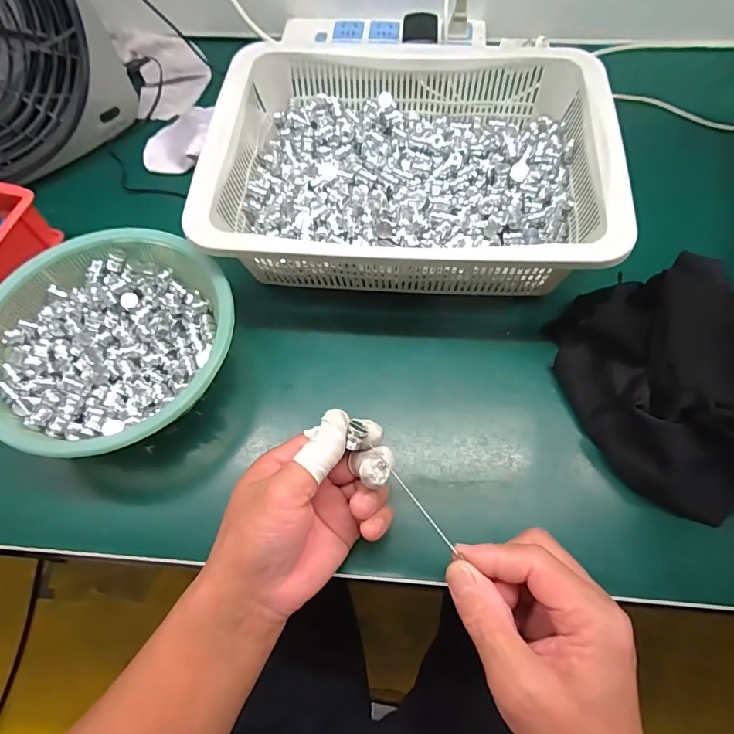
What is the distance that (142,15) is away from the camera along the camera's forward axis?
59.8cm

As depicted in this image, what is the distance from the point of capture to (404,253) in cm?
34.9

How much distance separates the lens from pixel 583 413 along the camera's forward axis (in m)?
0.345

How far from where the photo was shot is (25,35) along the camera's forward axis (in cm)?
40.7

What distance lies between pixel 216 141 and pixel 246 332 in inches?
6.24

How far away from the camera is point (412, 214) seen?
375 millimetres

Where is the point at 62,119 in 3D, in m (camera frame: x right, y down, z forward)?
(-0.317, -0.257, 0.487)

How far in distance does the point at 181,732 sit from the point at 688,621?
123.1 cm

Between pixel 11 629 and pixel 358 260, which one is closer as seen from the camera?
pixel 358 260

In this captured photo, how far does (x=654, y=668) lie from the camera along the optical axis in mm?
1046

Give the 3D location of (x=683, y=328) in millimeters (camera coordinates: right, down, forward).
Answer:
(220, -26, 311)

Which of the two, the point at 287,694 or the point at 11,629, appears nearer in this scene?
the point at 287,694

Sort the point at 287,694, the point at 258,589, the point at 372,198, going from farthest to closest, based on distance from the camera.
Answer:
the point at 287,694, the point at 372,198, the point at 258,589

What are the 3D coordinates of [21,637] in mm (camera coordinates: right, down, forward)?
(-805, 632, 1030)

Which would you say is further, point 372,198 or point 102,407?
point 372,198

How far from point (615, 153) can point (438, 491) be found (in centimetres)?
29.5

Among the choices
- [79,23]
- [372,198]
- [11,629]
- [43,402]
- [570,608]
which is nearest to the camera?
[570,608]

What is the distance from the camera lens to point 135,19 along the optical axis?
1.961ft

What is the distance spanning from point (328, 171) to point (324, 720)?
1.859 ft

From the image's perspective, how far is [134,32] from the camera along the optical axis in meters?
0.602

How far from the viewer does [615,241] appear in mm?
317

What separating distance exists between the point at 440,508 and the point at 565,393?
0.137 metres

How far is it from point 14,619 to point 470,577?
1.328 m
